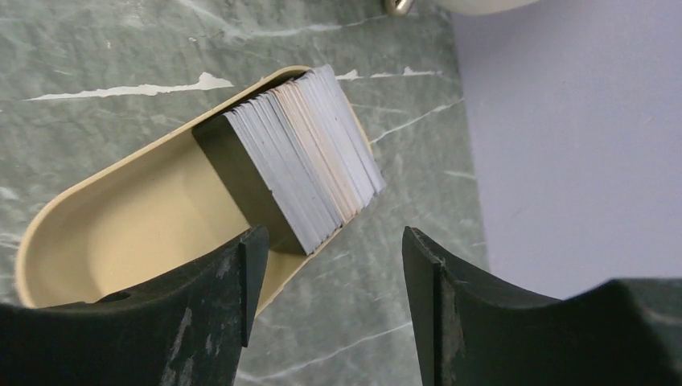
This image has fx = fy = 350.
Where along the depth axis is the spot at pixel <200, 32>, counting from the camera?
1) 59 mm
2) 138 mm
3) 213 mm
4) 90 mm
3
What depth would a depth sensor at the camera report for the spot at pixel <509, 34>?
1) 349 mm
2) 211 mm
1
How far off is the spot at pixel <595, 31> from whoever took this picture?
1) 297 mm
2) 802 mm
3) 488 mm
1
